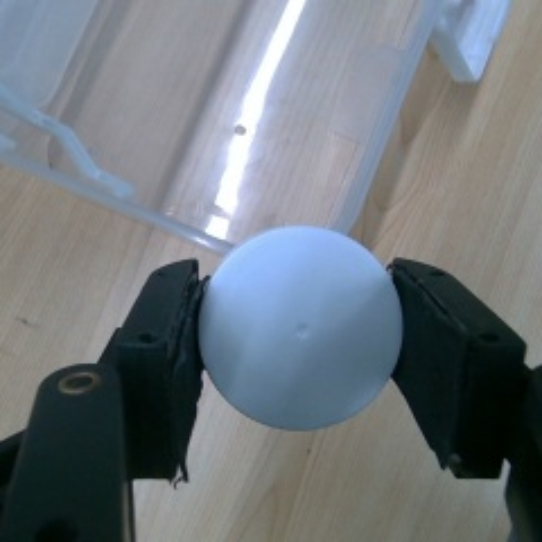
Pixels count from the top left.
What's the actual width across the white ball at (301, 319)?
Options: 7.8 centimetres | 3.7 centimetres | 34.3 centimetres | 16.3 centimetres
3.7 centimetres

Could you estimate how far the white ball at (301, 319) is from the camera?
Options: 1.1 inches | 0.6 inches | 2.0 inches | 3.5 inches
3.5 inches

